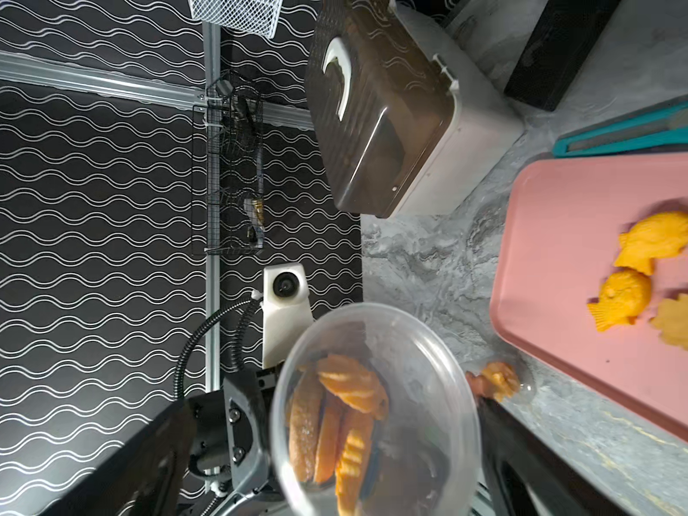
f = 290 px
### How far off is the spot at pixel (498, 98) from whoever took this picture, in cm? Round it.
38

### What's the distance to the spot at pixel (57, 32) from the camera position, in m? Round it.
0.52

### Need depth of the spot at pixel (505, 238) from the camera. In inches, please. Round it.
16

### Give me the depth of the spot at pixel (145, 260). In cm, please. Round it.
64

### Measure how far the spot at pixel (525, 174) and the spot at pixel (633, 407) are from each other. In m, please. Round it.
0.25

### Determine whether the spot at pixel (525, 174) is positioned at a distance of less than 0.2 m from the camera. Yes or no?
No.

